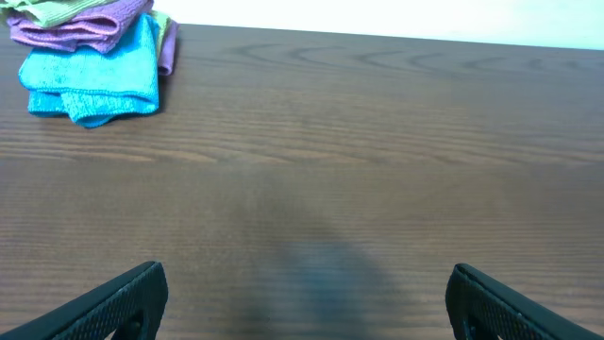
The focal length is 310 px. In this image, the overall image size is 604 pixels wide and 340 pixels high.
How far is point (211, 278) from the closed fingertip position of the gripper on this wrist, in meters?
0.16

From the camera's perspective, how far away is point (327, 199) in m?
0.29

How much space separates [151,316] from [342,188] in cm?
23.2

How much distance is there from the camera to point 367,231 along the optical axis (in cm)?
27.1

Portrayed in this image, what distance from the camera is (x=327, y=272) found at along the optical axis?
0.24m

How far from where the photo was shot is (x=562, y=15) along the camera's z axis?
61.6cm

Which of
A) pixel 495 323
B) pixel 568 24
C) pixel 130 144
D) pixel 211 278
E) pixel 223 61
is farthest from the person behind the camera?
pixel 568 24

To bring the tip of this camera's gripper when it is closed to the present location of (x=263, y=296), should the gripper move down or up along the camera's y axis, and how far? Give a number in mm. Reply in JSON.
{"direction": "down", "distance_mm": 58}

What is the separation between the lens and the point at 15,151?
29.5 centimetres

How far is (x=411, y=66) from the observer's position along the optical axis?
1.661 feet

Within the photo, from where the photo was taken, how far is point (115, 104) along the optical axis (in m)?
0.33

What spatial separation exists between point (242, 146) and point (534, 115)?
1.362 ft

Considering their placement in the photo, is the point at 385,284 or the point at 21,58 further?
the point at 21,58

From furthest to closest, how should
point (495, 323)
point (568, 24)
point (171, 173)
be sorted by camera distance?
1. point (568, 24)
2. point (171, 173)
3. point (495, 323)

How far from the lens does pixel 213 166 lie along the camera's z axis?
0.31 m

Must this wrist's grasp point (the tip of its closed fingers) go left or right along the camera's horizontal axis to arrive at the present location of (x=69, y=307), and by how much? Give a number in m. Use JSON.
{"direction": "left", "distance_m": 0.049}

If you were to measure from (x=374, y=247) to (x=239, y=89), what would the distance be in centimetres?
27.1

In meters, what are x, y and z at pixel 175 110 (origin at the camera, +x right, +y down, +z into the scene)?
(-0.154, -0.072, 0.364)

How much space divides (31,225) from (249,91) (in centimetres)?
26.6

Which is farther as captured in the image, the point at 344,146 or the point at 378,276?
the point at 344,146

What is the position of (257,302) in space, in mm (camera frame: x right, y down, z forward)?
(-34, 95, 219)

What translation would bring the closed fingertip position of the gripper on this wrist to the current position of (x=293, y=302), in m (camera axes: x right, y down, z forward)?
(-0.007, 0.062, 0.127)

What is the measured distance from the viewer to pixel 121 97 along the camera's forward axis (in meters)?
0.33

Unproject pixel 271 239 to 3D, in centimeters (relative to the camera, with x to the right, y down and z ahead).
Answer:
(-2.7, 5.7, 25.6)

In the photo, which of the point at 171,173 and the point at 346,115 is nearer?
the point at 171,173

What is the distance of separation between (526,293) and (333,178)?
0.19 meters

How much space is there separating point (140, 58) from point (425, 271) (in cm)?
36.9
